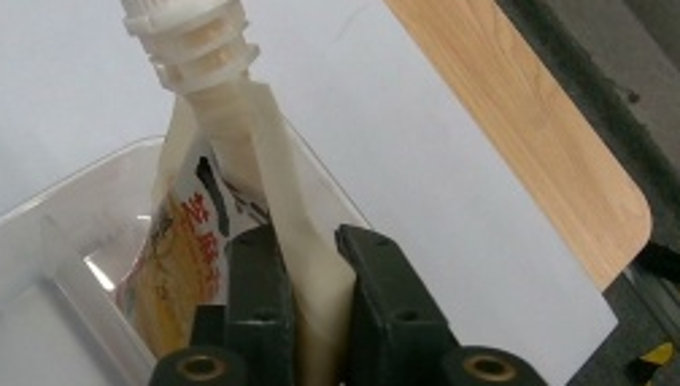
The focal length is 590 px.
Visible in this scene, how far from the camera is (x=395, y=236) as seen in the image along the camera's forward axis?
274 millimetres

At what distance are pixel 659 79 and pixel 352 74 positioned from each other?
133.6cm

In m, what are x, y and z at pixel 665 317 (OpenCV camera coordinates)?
(0.615, 0.241, 1.197)

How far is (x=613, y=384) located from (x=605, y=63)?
67.8cm

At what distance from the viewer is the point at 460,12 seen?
36.7 cm

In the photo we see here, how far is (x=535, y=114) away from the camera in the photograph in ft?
1.199

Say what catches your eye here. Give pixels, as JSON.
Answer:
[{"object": "spouted pouch", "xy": [255, 203]}]

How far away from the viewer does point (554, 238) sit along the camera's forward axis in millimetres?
316

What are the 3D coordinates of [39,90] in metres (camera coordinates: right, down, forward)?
(-0.122, -0.042, 0.227)

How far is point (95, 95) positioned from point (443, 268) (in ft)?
0.568

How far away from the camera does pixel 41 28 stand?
0.776 ft

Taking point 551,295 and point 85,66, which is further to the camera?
point 551,295

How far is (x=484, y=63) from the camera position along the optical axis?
14.24 inches

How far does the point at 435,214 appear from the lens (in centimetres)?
28.8

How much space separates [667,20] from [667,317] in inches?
28.11

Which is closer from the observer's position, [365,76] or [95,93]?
[95,93]

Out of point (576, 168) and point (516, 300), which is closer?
point (516, 300)

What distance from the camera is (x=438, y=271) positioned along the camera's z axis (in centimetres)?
27.8
